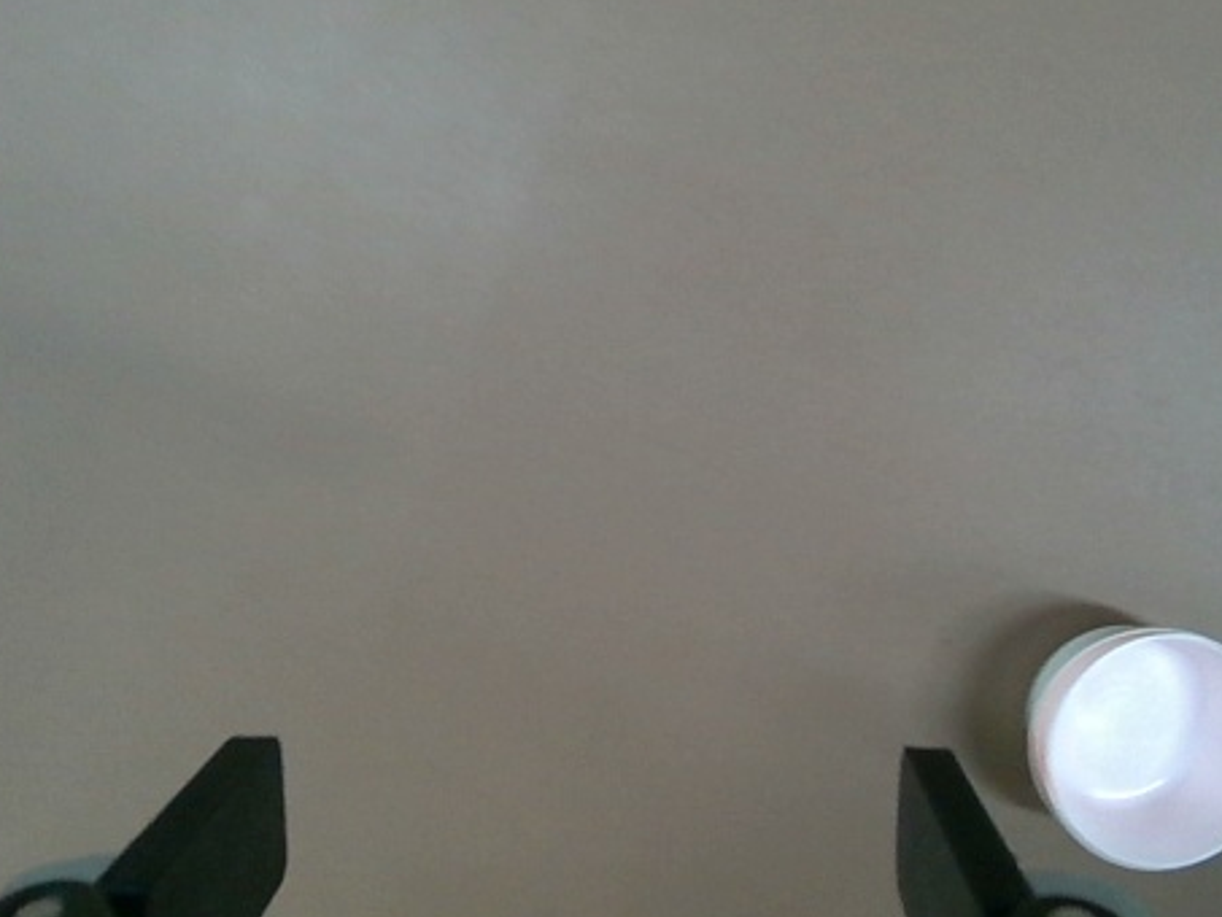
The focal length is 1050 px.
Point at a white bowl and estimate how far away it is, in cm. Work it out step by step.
Pixel: (1155, 737)
Edges: (1155, 629), (1155, 869)
Size in pixels = 869 - 629 = 240 px
Real size ~ 12.2 cm
Depth = focal length * real size / size in pixels = 1050 * 12.2 / 240 = 53.4 cm
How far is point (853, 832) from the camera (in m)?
0.576
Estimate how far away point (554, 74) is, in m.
0.564
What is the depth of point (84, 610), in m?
0.594
